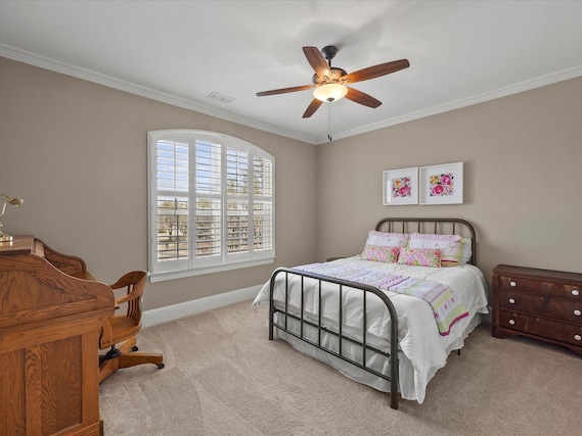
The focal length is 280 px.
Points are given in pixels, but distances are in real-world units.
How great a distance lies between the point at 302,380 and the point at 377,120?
3.64m

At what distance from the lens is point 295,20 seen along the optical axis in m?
2.05

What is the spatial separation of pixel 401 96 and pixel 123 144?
3258 millimetres

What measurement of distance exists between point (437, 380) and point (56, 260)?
3.31m

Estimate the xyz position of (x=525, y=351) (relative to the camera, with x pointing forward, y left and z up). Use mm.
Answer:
(2628, -2230, -1274)

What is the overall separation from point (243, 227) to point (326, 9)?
2.87m

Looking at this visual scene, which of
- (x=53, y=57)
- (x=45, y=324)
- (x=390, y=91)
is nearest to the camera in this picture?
(x=45, y=324)

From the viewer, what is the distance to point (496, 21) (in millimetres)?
2059

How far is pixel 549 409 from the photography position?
6.08ft

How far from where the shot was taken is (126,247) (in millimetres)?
3106

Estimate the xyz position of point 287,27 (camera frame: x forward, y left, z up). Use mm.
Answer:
(2121, 22, 1456)

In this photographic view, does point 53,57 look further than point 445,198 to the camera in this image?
No

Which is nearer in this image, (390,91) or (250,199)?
(390,91)

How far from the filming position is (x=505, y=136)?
10.6ft

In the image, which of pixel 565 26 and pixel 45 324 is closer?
pixel 45 324

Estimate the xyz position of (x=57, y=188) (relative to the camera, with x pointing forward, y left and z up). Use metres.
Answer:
(2.69, 2.23, 0.28)

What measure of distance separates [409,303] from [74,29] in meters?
3.29

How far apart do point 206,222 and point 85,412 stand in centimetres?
243

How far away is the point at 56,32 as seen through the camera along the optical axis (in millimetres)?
2218

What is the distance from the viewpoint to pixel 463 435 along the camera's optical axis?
5.40 ft

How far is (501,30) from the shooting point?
7.04ft

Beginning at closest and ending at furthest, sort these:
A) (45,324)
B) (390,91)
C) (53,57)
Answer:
(45,324) < (53,57) < (390,91)

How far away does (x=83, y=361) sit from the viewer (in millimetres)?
1452
